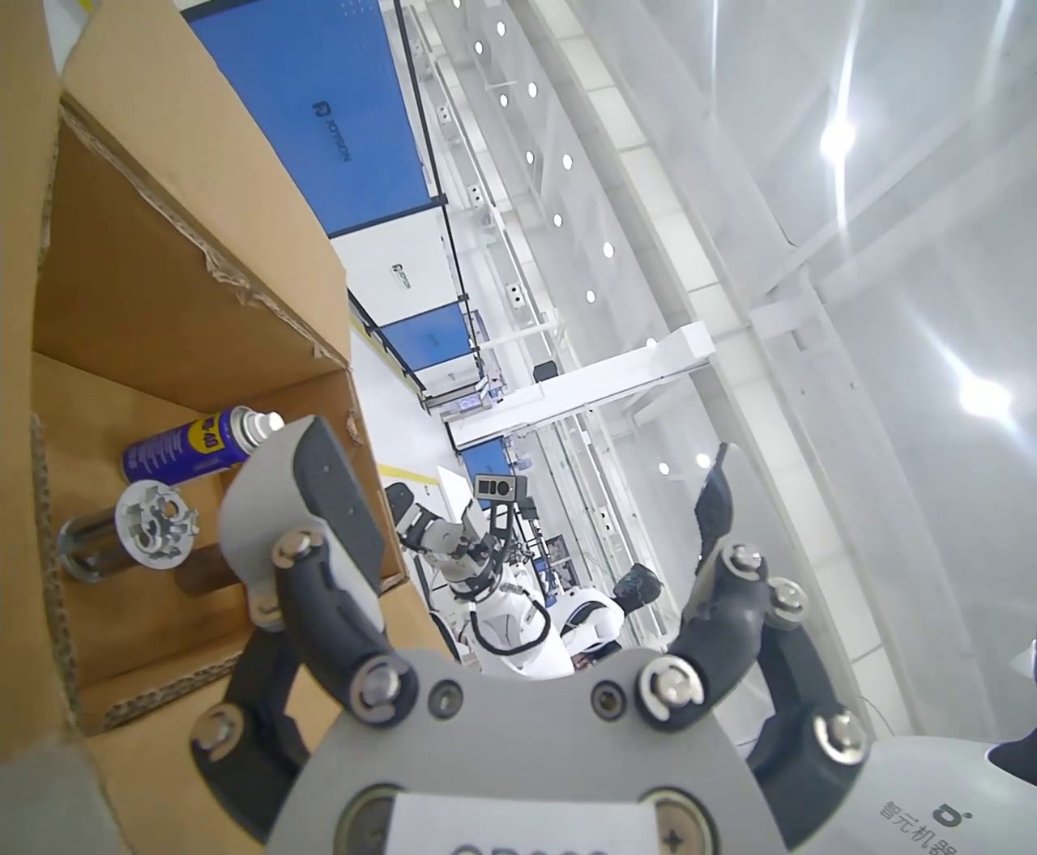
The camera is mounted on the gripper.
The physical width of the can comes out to four centimetres.
